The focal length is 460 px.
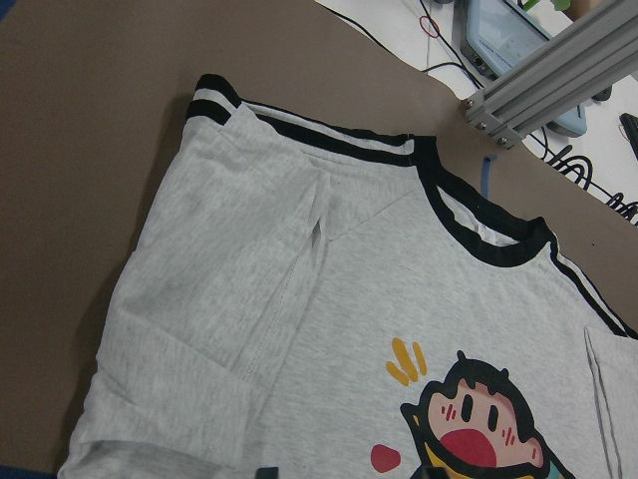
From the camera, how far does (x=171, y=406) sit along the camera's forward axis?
0.726 feet

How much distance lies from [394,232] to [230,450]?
0.675ft

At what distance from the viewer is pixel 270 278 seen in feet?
0.953

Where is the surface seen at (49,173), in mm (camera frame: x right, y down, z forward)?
(-144, -37, 246)

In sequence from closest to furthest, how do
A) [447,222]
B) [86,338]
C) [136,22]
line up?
[86,338], [136,22], [447,222]

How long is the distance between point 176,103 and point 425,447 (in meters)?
0.282

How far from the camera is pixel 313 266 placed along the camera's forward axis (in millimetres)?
310

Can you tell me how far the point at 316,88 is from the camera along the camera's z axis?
0.380 m

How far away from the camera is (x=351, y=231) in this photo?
0.341 m

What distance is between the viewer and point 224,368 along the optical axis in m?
0.244

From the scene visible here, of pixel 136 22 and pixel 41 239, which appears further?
pixel 136 22

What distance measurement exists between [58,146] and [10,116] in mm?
27

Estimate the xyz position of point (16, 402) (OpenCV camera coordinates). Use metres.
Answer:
(-0.135, 0.071, 0.205)

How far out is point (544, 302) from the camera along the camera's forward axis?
440 millimetres

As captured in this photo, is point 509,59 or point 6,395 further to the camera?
point 509,59

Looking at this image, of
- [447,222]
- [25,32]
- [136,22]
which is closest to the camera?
[25,32]

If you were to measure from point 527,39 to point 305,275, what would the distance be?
76.3 centimetres

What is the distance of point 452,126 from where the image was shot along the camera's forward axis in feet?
1.519

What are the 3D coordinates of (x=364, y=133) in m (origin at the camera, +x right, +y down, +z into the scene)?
(0.037, -0.091, 0.388)

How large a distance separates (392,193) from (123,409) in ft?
0.832

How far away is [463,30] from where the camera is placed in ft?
2.510

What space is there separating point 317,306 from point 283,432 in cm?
7.9

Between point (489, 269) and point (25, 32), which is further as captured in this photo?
point (489, 269)
